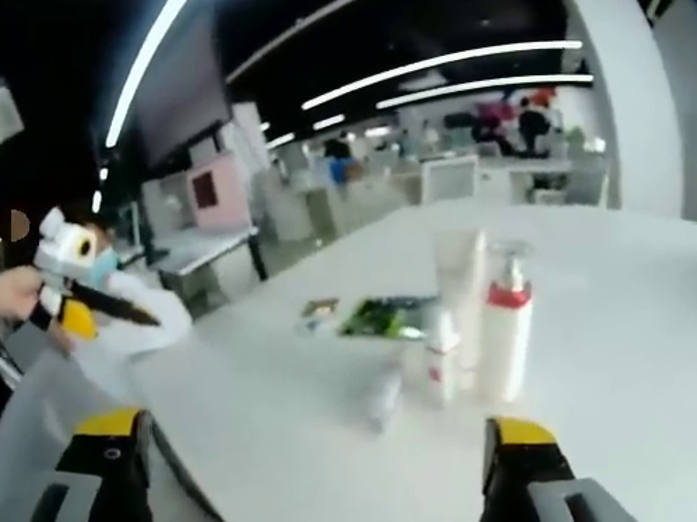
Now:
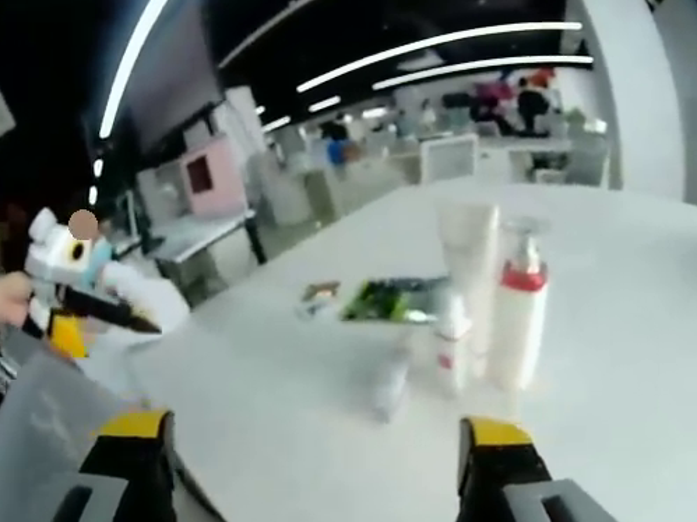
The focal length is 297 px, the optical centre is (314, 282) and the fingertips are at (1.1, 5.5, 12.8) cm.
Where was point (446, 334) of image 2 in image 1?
[435, 348]
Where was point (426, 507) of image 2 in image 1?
[419, 515]
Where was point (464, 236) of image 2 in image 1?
[454, 259]
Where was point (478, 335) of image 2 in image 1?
[466, 351]
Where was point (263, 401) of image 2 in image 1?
[262, 411]
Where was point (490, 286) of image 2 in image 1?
[477, 305]
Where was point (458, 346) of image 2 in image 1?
[446, 360]
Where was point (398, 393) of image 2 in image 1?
[391, 405]
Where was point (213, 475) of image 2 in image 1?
[213, 480]
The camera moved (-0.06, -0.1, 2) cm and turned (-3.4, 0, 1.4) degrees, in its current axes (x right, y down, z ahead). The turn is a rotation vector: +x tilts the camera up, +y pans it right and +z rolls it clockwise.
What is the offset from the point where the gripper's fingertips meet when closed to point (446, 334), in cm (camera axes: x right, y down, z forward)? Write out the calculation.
Match in image 1: (435, 348)
Lens distortion: small
Without the rotation = (435, 348) rotated by (3.4, 0, -1.4) degrees = (435, 327)
Disparity in x = 435 − 446 = -11 px
Pixels from centre = 435 − 314 = 121 px
Depth = (focal length × move right − pixels from centre × move ahead) / disparity = (297 × (-0.06) − 121 × 2) / (-11) = (-17.82 − 242) / (-11) = -259.82 / (-11) = 23.6 cm
Right of the camera ≈ 11.4 cm
Down from the camera ≈ 4.5 cm
From the fingertips = (right, down, depth) − fingertips = (11.4, 4.5, 23.6) − (1.1, 5.5, 12.8) = (10.3, -1.0, 10.8) cm
Would closing now pinch that exact spot? no
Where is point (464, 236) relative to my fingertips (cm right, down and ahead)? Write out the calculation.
Match in image 1: (454, 259)
Lens distortion: too large to triangulate
Depth by eye ≈ 21.7 cm
Right of the camera ≈ 12.2 cm
Down from the camera ≈ -3.7 cm
From the fingertips = (right, down, depth) − fingertips = (12.2, -3.7, 21.7) − (1.1, 5.5, 12.8) = (11.1, -9.2, 8.9) cm
Would closing now pinch that exact spot? no
